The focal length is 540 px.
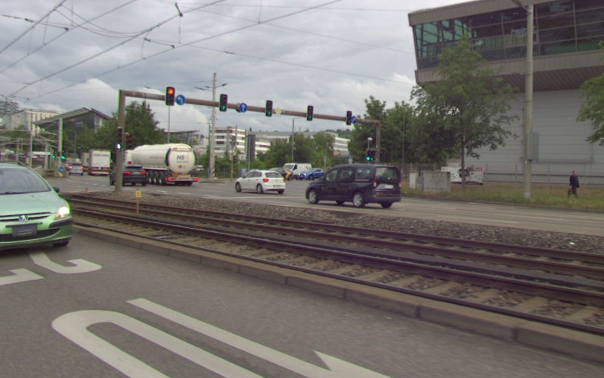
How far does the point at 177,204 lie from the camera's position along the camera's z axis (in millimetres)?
23913

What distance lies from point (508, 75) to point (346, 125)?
15.5m

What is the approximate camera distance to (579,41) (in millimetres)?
38852

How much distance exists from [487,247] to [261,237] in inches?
199

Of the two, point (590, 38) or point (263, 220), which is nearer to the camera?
point (263, 220)

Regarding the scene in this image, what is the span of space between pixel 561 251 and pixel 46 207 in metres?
9.59

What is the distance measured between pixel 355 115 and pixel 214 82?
67.9 ft

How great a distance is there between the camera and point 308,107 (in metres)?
37.1

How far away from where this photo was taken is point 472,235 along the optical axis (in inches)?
473

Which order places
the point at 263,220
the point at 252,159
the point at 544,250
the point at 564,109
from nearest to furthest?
the point at 544,250 < the point at 263,220 < the point at 564,109 < the point at 252,159

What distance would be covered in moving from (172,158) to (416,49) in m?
23.8

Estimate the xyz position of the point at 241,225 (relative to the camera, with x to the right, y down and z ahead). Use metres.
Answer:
(-1.57, 0.95, 15.02)

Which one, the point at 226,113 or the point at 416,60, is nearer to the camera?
the point at 226,113

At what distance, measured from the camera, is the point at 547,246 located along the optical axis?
10418mm

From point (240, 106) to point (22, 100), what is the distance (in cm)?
1353

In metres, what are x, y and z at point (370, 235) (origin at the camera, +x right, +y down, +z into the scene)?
(1.70, 1.13, 13.28)

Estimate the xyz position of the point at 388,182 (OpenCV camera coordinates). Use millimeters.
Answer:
(3365, -218, 20797)

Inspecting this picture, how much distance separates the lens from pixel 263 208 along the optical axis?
1971 cm

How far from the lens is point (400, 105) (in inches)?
2512

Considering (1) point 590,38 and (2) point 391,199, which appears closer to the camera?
(2) point 391,199

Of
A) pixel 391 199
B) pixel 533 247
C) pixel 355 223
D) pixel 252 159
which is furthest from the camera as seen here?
pixel 252 159

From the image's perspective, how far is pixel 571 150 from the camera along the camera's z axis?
43.4 meters

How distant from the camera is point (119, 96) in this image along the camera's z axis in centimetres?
3009
